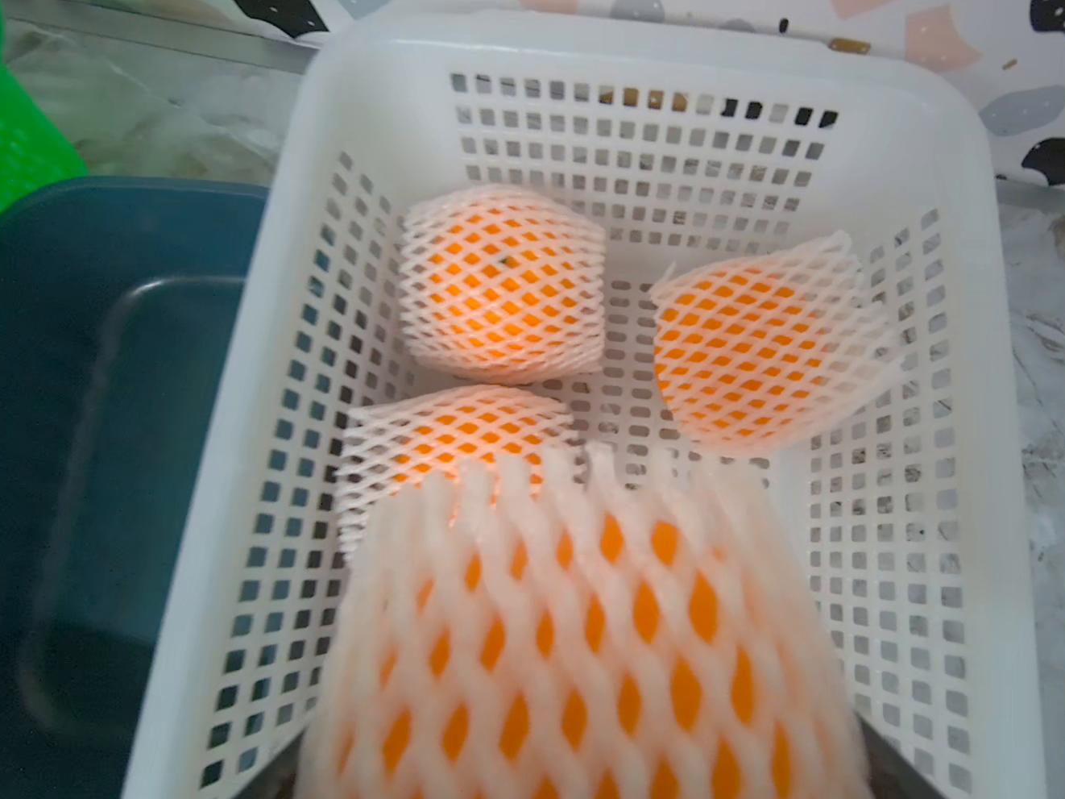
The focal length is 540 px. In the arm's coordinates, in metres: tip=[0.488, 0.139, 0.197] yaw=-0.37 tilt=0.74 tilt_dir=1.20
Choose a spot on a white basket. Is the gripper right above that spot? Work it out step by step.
White basket: pixel (720, 143)
Where the gripper would land: (589, 646)
Gap right in the image: about 0.056 m
Gap up in the image: about 0.204 m
Image right, in the arm's axes = (cos(yaw), sin(yaw)) = (cos(-0.37), sin(-0.37)) = (0.932, -0.362)
Image up, in the arm's axes = (-sin(yaw), cos(yaw)) = (0.362, 0.932)
Move = gap right * image right + gap up * image up = 0.056 * (0.932, -0.362) + 0.204 * (0.362, 0.932) = (0.126, 0.170) m
Goal = tip + move = (0.488, 0.139) + (0.126, 0.170) = (0.614, 0.309) m
Distance to move = sqrt(0.126^2 + 0.170^2) = 0.212 m
Lined up (within 0.02 m)? 0.212 >= 0.02, so no
